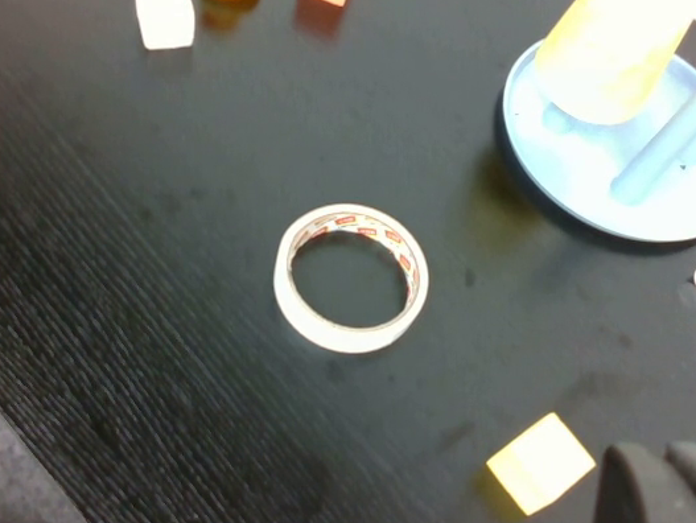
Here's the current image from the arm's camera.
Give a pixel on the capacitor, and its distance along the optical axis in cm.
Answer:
I can't spot any capacitor.
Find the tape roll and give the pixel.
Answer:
(351, 278)
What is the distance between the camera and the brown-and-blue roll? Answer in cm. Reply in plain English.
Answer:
This photo doesn't show any brown-and-blue roll.
